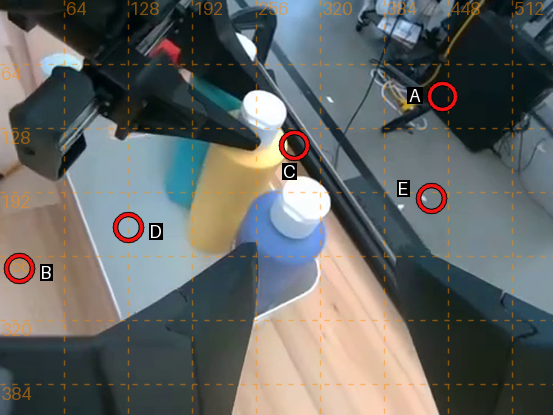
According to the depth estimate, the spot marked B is 29 cm from the camera.
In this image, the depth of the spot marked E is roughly 185 cm.
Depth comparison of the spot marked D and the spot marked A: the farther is the spot marked A.
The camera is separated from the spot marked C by 46 cm.
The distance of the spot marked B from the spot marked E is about 185 cm.
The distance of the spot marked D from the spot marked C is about 22 cm.
